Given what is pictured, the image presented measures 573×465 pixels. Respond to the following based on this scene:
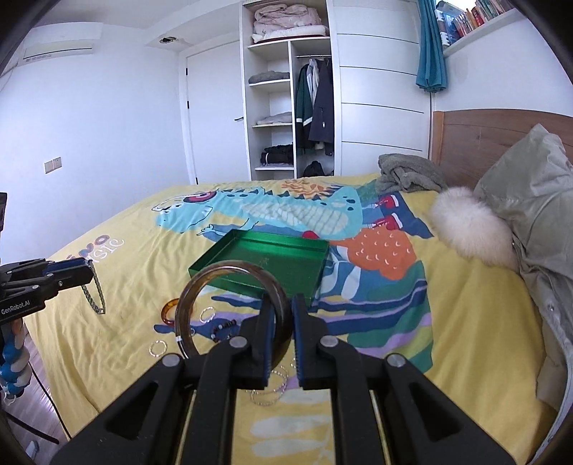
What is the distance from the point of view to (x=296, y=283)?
0.484 meters

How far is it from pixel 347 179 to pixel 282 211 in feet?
2.066

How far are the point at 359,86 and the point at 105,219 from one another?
2388 mm

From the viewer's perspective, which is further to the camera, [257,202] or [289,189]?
[289,189]

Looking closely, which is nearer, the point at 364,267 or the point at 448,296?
the point at 448,296

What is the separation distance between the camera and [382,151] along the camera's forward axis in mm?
1400

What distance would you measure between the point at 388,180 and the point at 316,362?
907 mm

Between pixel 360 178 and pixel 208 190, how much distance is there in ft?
2.983

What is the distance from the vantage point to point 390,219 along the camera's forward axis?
638 mm

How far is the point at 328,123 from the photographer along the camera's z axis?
143.8 cm

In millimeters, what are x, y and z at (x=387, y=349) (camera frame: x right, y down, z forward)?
(164, 171, 288)

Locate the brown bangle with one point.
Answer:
(229, 307)

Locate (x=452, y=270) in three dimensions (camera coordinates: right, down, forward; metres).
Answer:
(0.314, 0.056, 0.318)

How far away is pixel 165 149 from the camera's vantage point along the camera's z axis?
2135mm

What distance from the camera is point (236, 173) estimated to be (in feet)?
7.943

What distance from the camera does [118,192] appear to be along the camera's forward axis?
1637 mm

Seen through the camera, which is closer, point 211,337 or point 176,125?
point 211,337

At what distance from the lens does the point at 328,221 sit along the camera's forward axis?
74.0 cm
